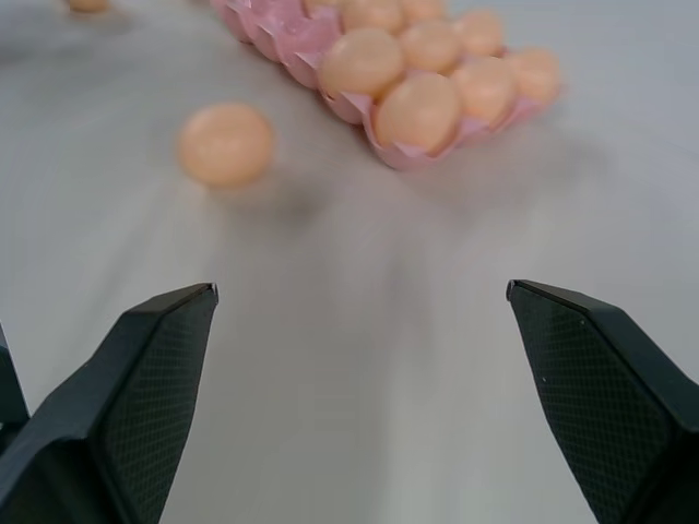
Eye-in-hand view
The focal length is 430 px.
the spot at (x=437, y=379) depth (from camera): 16cm
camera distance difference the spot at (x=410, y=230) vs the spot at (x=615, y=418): 15cm
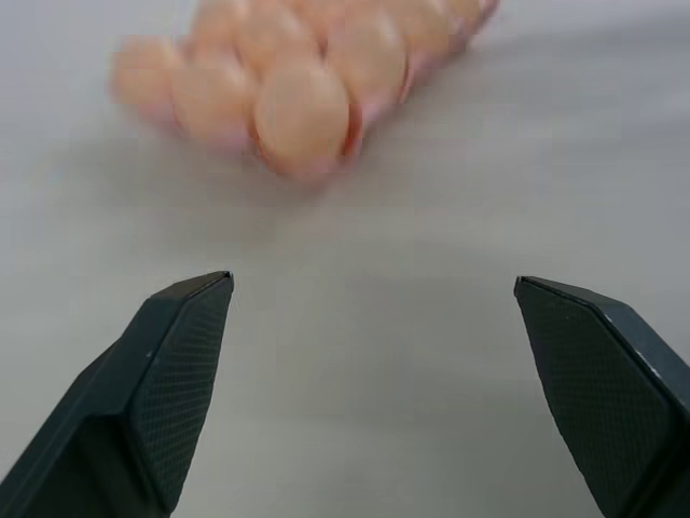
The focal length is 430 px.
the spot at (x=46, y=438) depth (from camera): 5cm
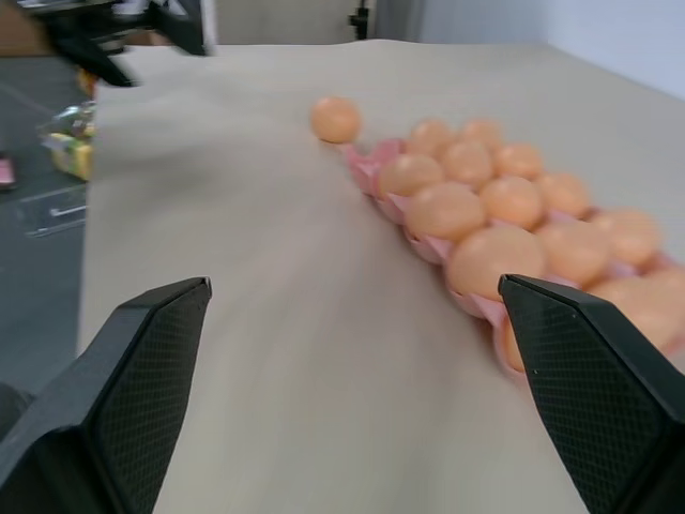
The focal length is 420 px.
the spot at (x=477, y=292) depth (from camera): 21cm
